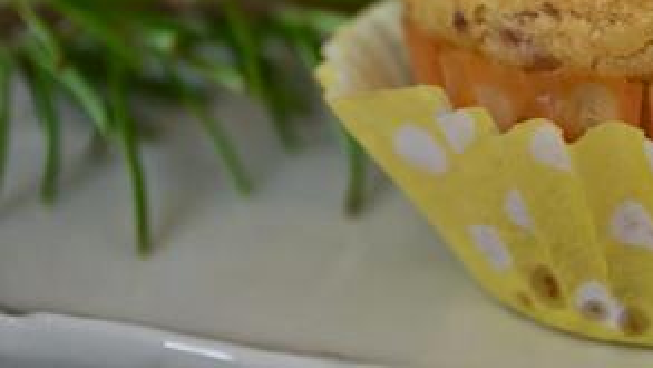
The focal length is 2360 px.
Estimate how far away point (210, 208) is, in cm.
31.3
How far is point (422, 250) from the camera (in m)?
0.299
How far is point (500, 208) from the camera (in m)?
0.276
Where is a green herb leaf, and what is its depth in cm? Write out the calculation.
Pixel: (47, 128)
Endpoints: (36, 65), (54, 199)
Apparent span = √((54 − 36)² + (199 − 65)²) = 135 px
Real span ≈ 1.8 cm
Distance from the camera = focal length × real span ÷ apparent span = 2360 × 1.8 ÷ 135 = 31.5 cm
